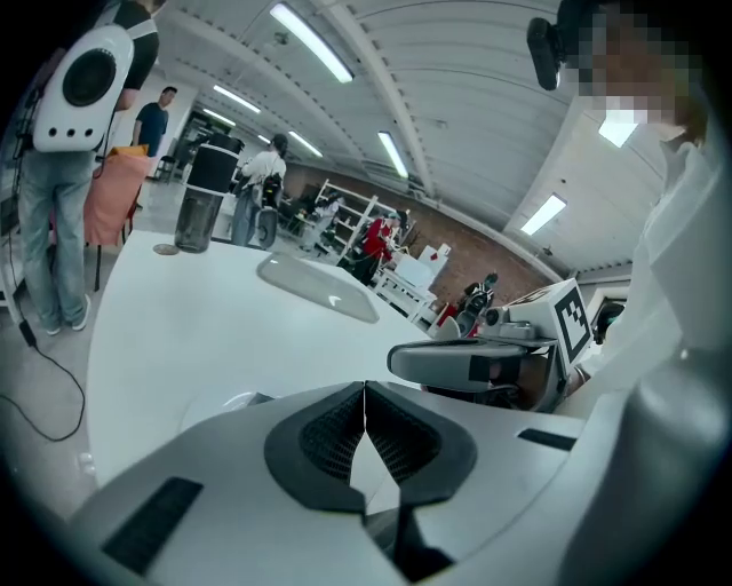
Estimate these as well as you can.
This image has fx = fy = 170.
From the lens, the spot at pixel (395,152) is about 2.43 m away.
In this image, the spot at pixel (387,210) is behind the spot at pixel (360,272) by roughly 1.59 m.
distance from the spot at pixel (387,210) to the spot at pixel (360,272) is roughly 2.42 m
